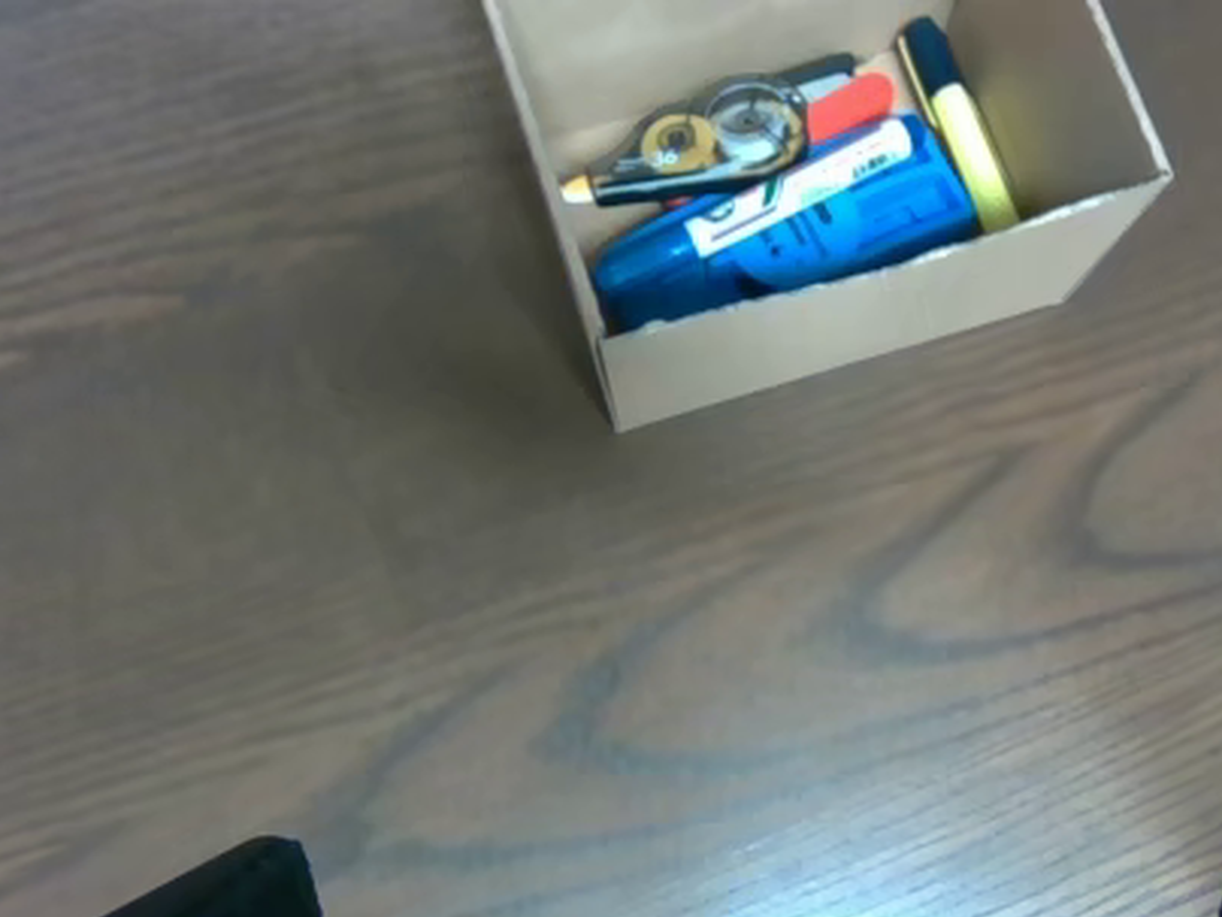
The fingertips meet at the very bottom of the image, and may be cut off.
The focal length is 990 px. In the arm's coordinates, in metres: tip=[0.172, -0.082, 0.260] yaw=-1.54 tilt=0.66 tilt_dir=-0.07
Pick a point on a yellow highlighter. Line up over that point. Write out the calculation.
Yellow highlighter: at (945, 101)
Where the gripper would land: (699, 784)
Error right in the picture: about 0.092 m
Error up in the picture: about 0.267 m
Picture right, in the arm's axes = (cos(yaw), sin(yaw)) = (cos(-1.54), sin(-1.54)) = (0.031, -1.000)
Picture up, in the arm's axes = (-sin(yaw), cos(yaw)) = (1.000, 0.031)
Move = error right * picture right + error up * picture up = 0.092 * (0.031, -1.000) + 0.267 * (1.000, 0.031) = (0.270, -0.084) m
Goal = tip + move = (0.172, -0.082) + (0.270, -0.084) = (0.442, -0.166) m
Distance to move = sqrt(0.270^2 + (-0.084)^2) = 0.283 m
Lined up to begin with (within 0.02 m)? 0.283 >= 0.02, so no
